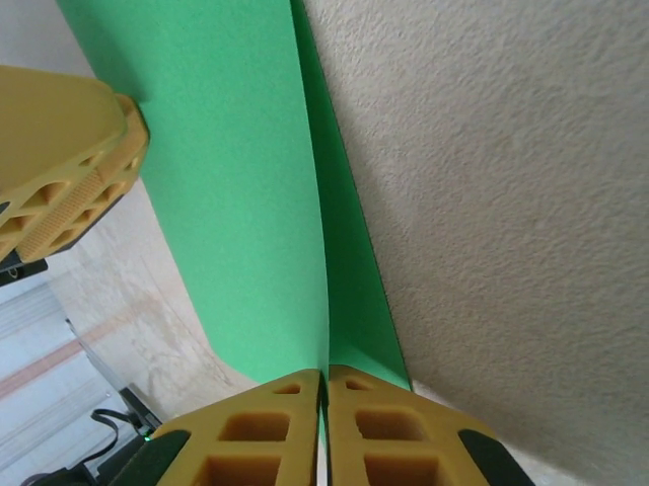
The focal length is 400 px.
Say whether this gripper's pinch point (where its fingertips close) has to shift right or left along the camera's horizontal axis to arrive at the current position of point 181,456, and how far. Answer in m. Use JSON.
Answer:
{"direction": "left", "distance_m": 0.021}

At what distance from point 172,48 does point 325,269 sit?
64 mm

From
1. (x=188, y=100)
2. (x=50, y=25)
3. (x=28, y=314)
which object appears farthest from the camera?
(x=28, y=314)

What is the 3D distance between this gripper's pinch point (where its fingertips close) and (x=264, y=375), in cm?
6.2

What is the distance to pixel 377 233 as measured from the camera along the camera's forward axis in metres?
0.079

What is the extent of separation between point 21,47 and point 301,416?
19.6 cm

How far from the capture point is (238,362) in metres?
0.164

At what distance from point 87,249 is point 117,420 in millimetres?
304

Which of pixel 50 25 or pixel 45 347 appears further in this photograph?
pixel 45 347

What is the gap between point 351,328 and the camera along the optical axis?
0.096 metres

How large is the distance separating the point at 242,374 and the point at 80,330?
0.486 m

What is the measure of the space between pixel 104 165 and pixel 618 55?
12.5cm

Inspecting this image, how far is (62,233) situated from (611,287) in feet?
0.505

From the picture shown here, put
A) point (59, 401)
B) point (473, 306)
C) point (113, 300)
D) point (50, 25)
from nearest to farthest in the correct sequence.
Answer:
point (473, 306) < point (50, 25) < point (113, 300) < point (59, 401)

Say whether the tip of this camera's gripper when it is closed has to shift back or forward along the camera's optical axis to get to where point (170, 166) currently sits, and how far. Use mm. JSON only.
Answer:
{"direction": "forward", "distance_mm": 29}

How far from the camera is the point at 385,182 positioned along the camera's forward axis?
0.235 feet

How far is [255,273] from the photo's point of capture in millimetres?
117

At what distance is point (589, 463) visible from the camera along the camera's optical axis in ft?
0.229

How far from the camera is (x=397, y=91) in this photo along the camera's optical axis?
0.062m

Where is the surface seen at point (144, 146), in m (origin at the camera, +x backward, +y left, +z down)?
(-0.125, 0.056, -0.030)

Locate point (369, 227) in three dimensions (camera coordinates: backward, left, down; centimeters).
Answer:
(-7.9, -0.9, -0.3)

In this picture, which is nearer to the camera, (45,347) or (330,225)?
(330,225)

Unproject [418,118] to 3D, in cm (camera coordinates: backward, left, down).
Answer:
(-6.2, -1.5, -1.9)

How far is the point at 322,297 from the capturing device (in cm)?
9.9

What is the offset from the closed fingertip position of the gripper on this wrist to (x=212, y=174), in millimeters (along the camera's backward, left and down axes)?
(-14, 30, -52)

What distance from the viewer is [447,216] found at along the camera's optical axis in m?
0.066
